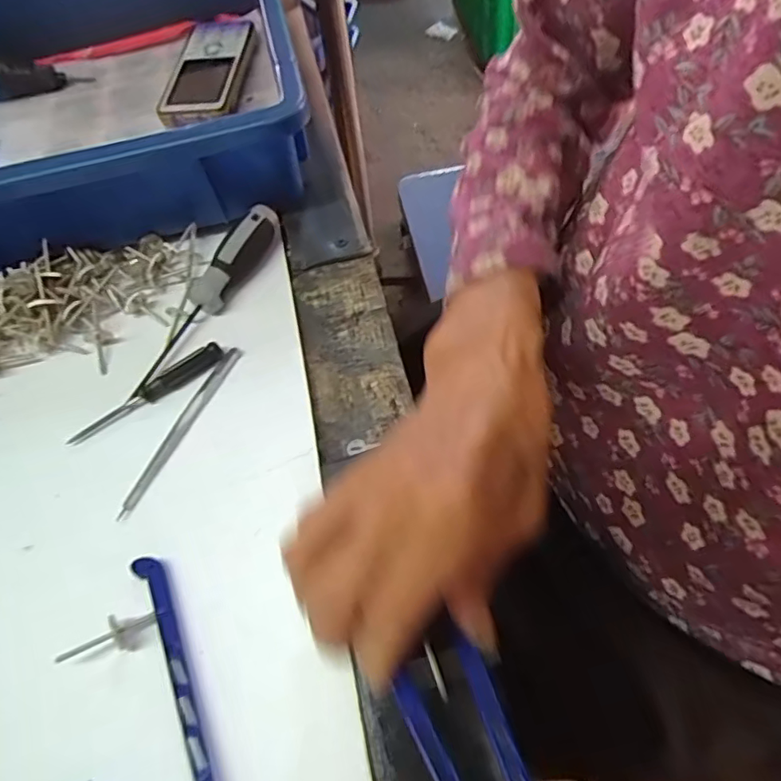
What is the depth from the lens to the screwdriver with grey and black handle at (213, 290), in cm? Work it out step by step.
Opposite edges: (270, 207), (132, 398)
Real size across the line of sight ≈ 14.2 cm
Size in the image = √((270 − 132)² + (398 − 207)²) = 236 px
Focal length ≈ 550 px
Distance = focal length × real size ÷ size in the image = 550 × 14.2 ÷ 236 = 33.1 cm
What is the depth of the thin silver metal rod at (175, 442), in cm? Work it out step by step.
Opposite edges: (236, 348), (117, 519)
Real size across the line of sight ≈ 11.1 cm
Size in the image = √((236 − 117)² + (519 − 348)²) = 208 px
Distance = focal length × real size ÷ size in the image = 550 × 11.1 ÷ 208 = 29.4 cm
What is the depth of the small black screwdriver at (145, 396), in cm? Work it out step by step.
Opposite edges: (71, 444), (222, 347)
Real size across the line of sight ≈ 10.0 cm
Size in the image = √((222 − 71)² + (444 − 347)²) = 179 px
Distance = focal length × real size ÷ size in the image = 550 × 10.0 ÷ 179 = 30.7 cm
